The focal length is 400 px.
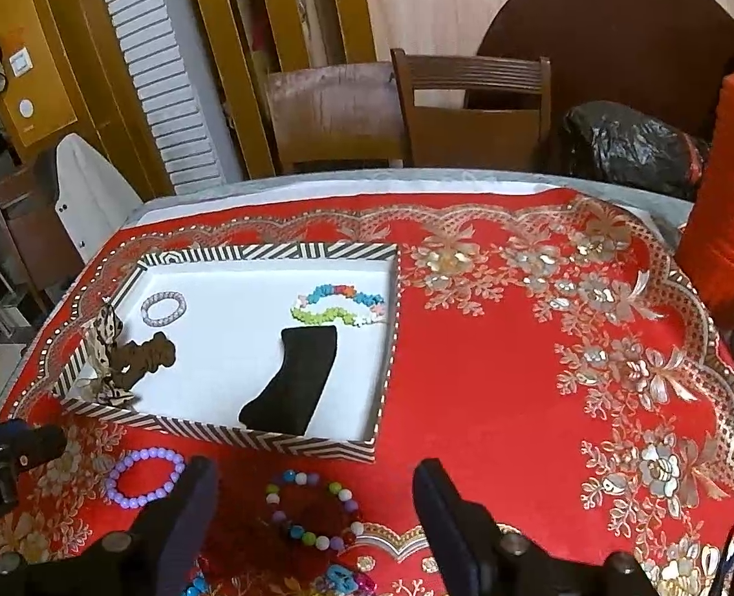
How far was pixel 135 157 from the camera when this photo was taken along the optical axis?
1.061 m

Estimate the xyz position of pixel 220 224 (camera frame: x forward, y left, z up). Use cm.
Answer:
(56.4, 21.7, 11.6)

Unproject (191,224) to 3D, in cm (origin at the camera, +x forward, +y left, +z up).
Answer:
(57.9, 27.3, 12.4)

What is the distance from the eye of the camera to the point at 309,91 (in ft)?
3.073

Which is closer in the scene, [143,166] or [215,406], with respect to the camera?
[215,406]

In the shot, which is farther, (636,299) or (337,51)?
(337,51)

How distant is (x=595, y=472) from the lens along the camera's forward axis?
0.826ft

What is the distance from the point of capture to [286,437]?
260 mm

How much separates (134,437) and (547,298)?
17.16 inches

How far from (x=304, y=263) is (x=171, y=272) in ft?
0.603

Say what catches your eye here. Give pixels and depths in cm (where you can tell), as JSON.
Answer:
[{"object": "striped tray", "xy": [265, 437], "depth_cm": 26.5}, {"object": "multicolour bead bracelet", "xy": [312, 511]}, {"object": "purple bead bracelet", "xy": [145, 475]}]

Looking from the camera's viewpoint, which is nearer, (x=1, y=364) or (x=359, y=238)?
(x=359, y=238)

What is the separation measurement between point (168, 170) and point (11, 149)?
8.807 ft

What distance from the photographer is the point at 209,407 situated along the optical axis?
1.048 ft

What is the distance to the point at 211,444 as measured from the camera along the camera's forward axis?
11.45 inches

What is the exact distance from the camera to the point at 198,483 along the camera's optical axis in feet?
0.296

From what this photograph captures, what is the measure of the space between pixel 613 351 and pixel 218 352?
393 millimetres

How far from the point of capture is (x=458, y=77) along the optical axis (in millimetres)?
827
